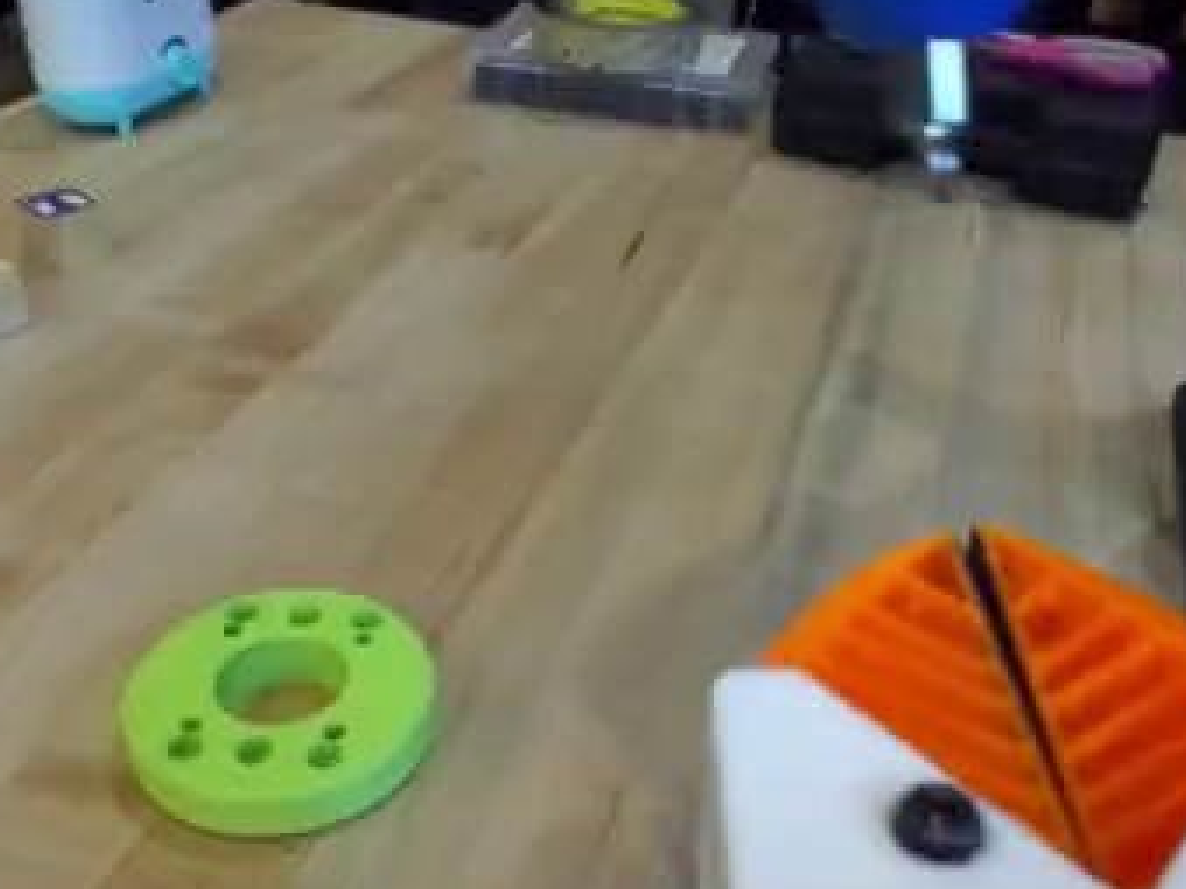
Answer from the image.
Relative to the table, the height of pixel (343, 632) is 0.021 m.
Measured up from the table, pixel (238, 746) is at 0.020 m.
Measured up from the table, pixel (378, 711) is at 0.020 m.
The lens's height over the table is 0.287 m.
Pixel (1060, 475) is 0.000 m above the table.
